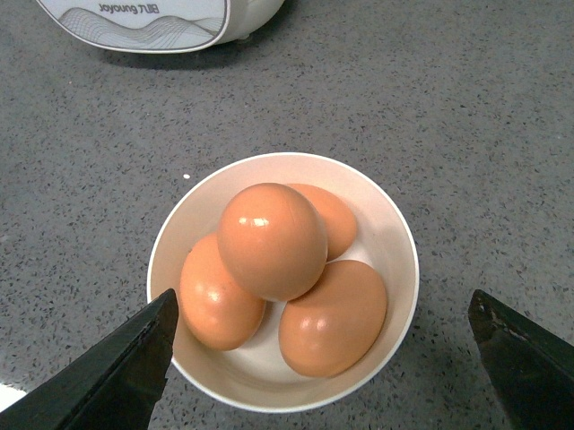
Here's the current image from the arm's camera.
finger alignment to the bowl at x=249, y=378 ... left 25 millimetres / down 75 millimetres
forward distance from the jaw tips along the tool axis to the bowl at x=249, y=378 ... 29 millimetres
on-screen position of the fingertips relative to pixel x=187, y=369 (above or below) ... above
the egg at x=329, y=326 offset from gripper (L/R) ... right 9 millimetres
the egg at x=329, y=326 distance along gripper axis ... 28 millimetres
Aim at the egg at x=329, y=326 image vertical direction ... down
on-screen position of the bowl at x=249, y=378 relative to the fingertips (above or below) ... below
